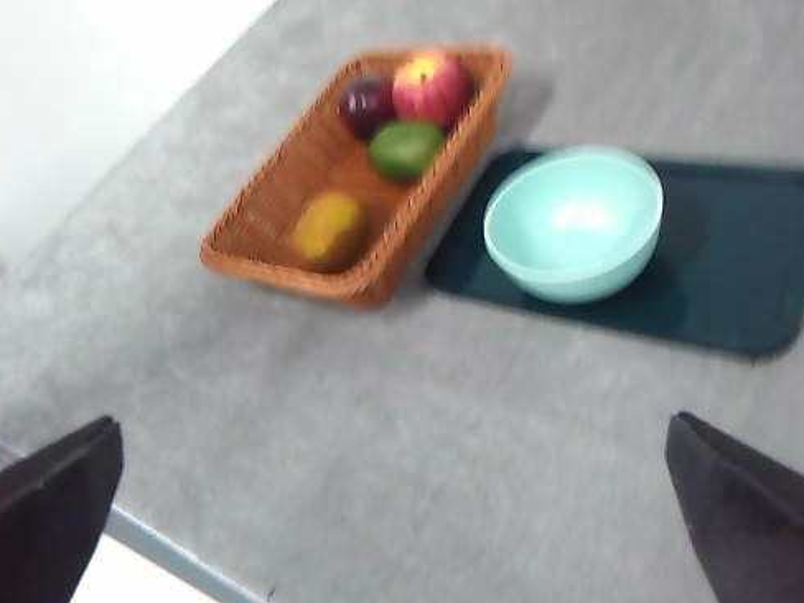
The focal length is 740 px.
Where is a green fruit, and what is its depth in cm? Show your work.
Pixel: (404, 147)
Opposite edges: (380, 173), (432, 122)
Span in pixels = sqrt((432 - 380)^2 + (173 - 122)^2) = 73 px
Real span: about 6.2 cm
Distance from the camera = focal length * real span / span in pixels = 740 * 6.2 / 73 = 62.8 cm
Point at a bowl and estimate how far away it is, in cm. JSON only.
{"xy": [572, 221], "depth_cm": 55.7}
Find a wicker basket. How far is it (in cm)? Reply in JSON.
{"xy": [320, 155], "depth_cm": 71.4}
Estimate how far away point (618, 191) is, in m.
0.53
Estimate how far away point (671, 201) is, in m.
0.55
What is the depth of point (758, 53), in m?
0.62
